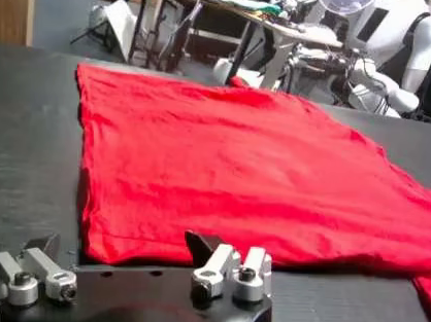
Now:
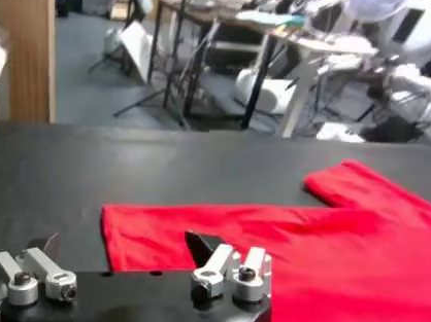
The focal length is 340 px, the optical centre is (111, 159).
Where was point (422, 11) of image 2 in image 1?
[386, 12]
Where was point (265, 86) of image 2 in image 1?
[239, 75]
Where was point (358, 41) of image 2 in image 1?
[326, 33]
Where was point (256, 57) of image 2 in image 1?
[235, 49]
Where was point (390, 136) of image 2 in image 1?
hidden
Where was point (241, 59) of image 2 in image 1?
[221, 50]
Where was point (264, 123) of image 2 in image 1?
hidden
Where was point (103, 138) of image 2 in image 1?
[72, 63]
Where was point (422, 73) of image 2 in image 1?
[379, 70]
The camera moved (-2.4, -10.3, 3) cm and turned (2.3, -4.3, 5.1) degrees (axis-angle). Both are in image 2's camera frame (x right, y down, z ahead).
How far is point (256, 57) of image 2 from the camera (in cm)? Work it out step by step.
Match in image 1: (235, 49)
Lens distortion: small
With the camera's turn undone = (235, 49) rotated by (-2.3, 4.3, -5.1) degrees = (253, 49)
Shift in y = 49 - 57 = -8 px, too small to triangulate
Depth ≈ 371.7 cm
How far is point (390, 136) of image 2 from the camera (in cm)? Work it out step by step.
Match in image 1: hidden, so can't triangulate
Depth ≈ 187.6 cm
